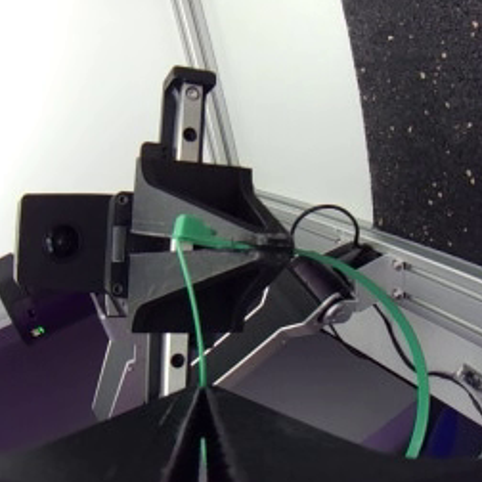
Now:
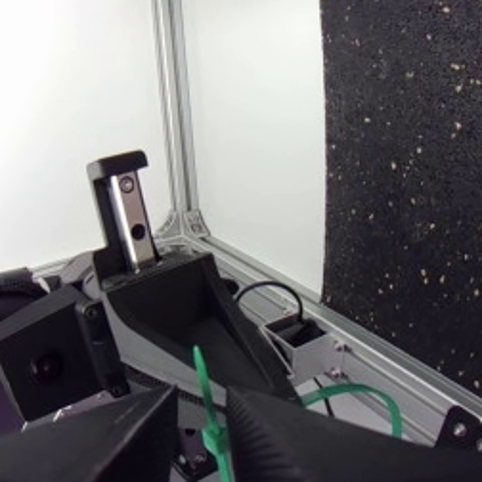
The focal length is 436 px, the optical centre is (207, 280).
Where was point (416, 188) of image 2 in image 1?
[447, 92]
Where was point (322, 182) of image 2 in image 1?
[357, 107]
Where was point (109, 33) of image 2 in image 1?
[127, 6]
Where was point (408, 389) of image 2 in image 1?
[472, 294]
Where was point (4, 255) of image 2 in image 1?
hidden
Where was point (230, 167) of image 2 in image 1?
[264, 115]
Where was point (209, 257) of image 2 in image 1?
moved
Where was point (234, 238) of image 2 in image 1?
[277, 185]
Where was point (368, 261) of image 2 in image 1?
[413, 174]
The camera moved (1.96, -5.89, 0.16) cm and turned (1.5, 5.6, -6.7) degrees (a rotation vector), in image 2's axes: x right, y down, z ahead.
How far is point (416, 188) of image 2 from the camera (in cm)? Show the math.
Same point in image 1: (447, 92)
Lens distortion: too large to triangulate
Estimated depth ≈ 36.5 cm
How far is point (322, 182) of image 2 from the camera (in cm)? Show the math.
Same point in image 1: (357, 107)
Lens distortion: too large to triangulate
Estimated depth ≈ 49.4 cm
